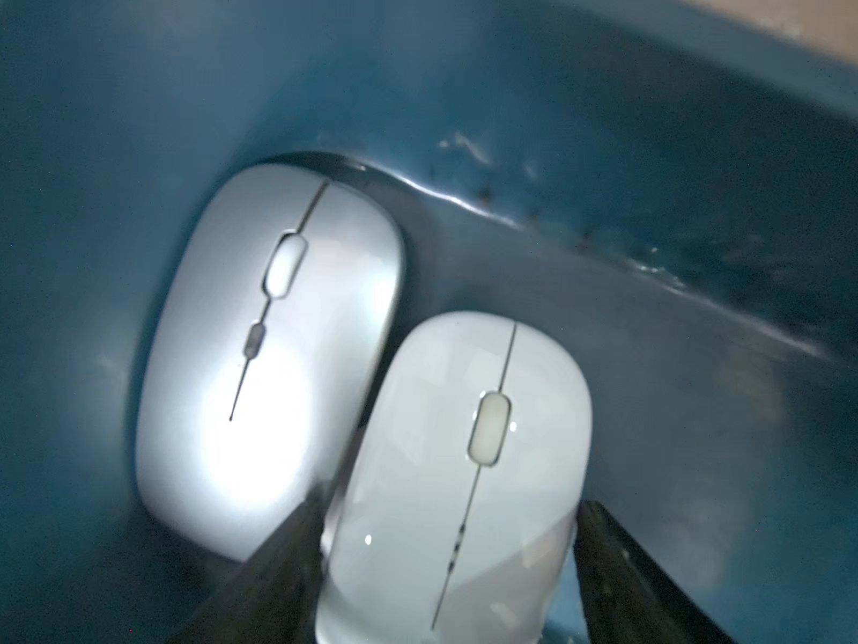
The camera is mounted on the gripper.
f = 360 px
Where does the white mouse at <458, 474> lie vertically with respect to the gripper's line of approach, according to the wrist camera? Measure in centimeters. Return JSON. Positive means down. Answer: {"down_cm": -2.2}
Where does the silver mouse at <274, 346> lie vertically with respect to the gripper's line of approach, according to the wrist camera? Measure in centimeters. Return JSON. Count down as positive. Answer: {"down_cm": -4.1}
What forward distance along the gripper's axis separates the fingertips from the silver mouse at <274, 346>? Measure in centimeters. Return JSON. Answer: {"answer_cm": 1.6}
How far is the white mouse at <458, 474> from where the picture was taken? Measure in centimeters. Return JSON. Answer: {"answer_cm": 8.2}
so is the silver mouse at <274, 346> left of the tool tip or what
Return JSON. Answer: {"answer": true}
